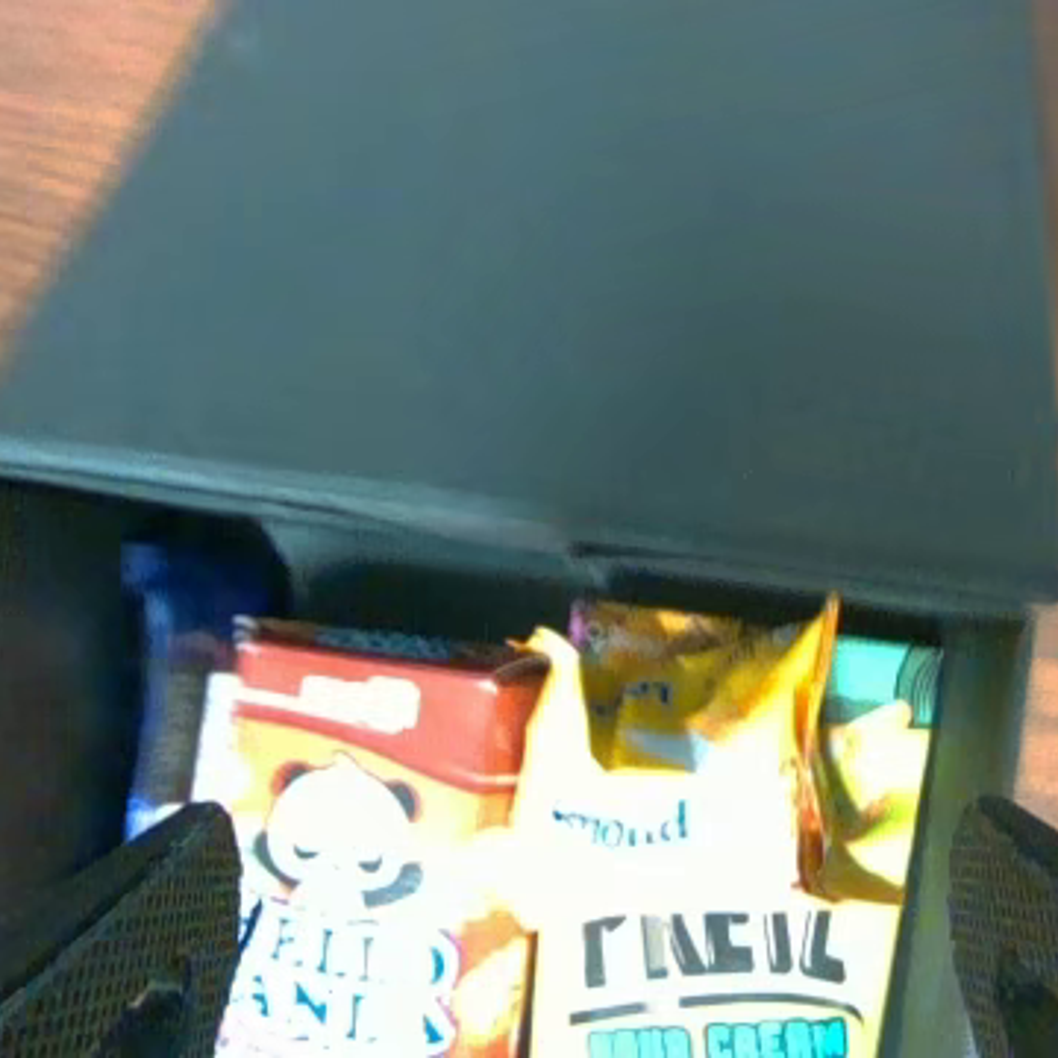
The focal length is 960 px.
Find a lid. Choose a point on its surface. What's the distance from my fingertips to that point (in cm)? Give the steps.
Where the fingertips would meet: at (579, 874), depth ≈ 9.5 cm
Lid: at (553, 274), depth ≈ 18.3 cm
Ahead = object depth − fingertip depth = 18.3 − 9.5 = 8.8 cm
Right of the fingertips ≈ -0.5 cm
Down from the fingertips ≈ -8.3 cm
Total distance = √(ahead² + right² + down²) = √(8.8² + (-0.5)² + (-8.3)²) = 12.1 cm
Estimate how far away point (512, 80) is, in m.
0.216
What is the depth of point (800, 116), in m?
0.205
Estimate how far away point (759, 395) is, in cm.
16.8
